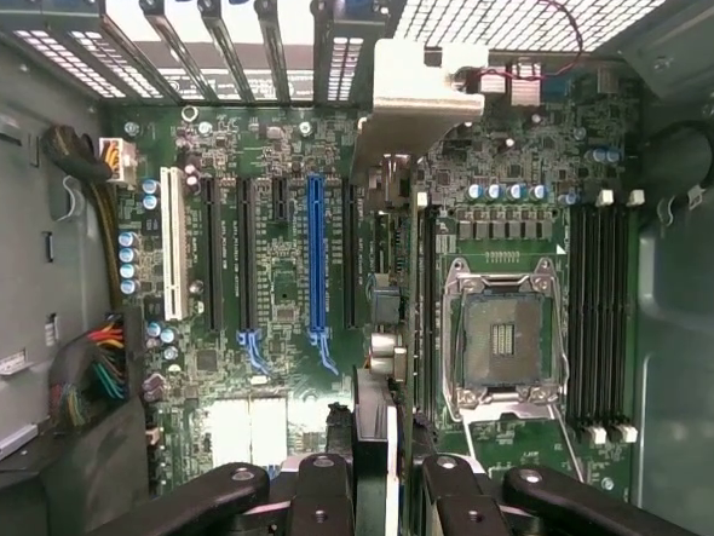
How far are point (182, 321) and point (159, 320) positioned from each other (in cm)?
1.3

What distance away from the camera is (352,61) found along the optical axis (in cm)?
21.5

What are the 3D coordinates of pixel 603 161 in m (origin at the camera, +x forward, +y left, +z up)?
(0.299, -0.155, 0.067)

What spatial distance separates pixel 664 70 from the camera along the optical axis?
23.6 cm

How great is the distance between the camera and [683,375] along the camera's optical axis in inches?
10.70

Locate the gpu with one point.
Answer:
[408,91]

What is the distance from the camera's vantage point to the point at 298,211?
28.5 centimetres

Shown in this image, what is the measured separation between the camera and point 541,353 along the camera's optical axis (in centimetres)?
30.1

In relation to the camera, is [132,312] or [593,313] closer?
[132,312]

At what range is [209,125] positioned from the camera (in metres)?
0.279

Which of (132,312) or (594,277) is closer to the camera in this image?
(132,312)

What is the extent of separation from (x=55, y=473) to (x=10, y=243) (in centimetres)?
9.3

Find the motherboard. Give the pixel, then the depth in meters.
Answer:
(270, 381), 0.286 meters

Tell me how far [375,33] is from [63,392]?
0.205 meters

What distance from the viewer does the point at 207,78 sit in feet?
0.786

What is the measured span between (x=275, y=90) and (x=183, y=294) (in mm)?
125

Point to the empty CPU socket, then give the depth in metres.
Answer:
[500,333], 0.298 metres

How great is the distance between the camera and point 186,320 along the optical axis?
280mm

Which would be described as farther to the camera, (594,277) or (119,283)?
(594,277)

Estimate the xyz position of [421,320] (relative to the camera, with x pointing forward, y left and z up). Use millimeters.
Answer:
(293, -40, -32)
